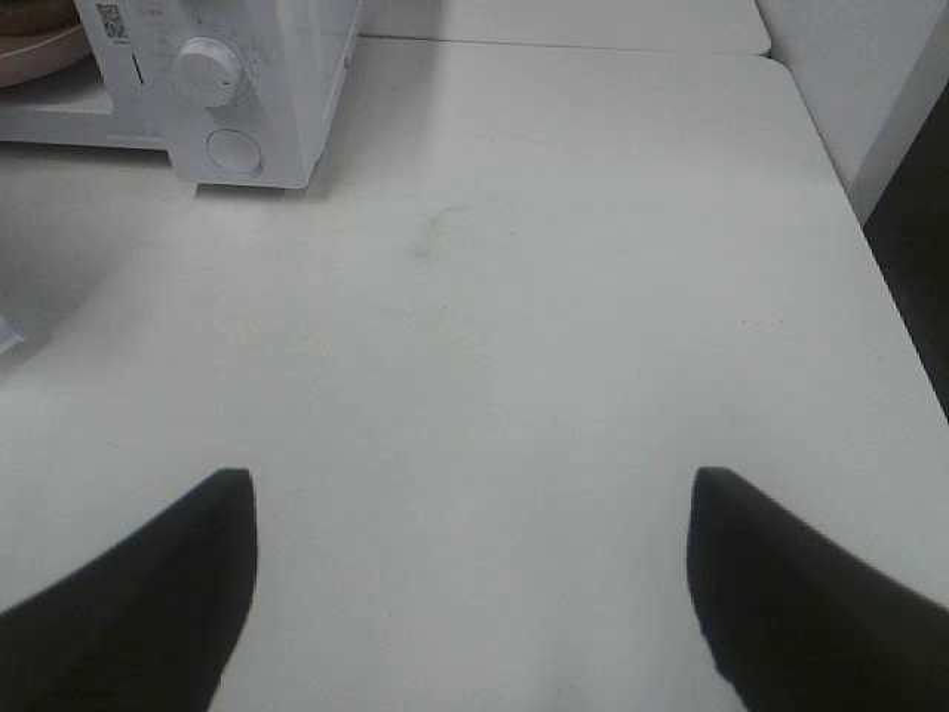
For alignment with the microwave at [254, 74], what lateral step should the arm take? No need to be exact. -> 5 in to the left
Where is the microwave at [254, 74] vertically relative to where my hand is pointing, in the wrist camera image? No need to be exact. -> 2 in up
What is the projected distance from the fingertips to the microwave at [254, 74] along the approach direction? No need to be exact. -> 15 in
